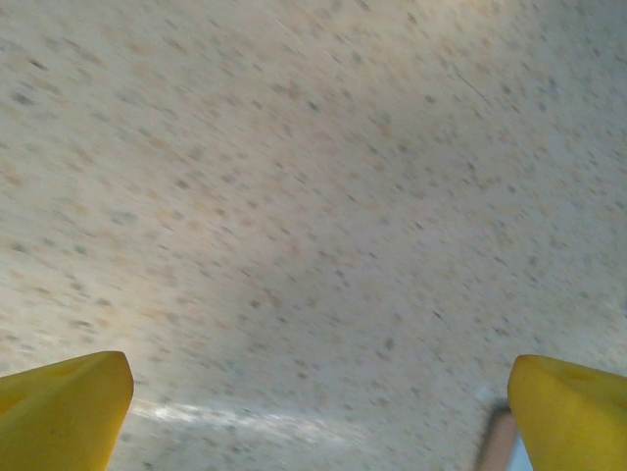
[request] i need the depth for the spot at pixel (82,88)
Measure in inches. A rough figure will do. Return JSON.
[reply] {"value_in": 5}
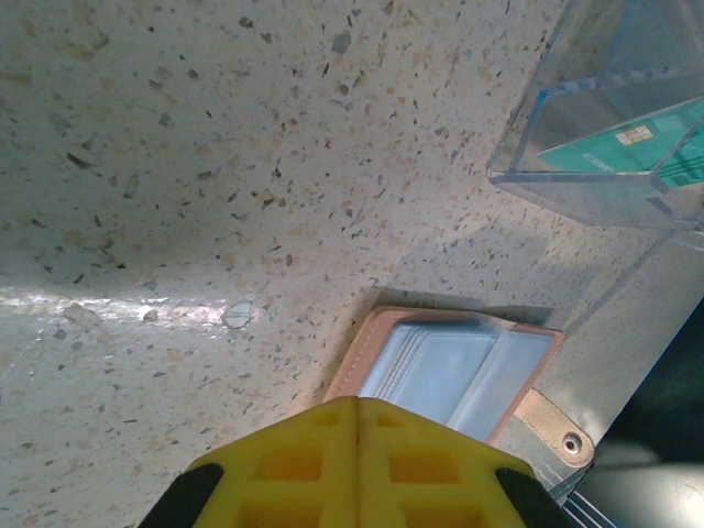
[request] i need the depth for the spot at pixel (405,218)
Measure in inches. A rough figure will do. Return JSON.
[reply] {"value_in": 5}
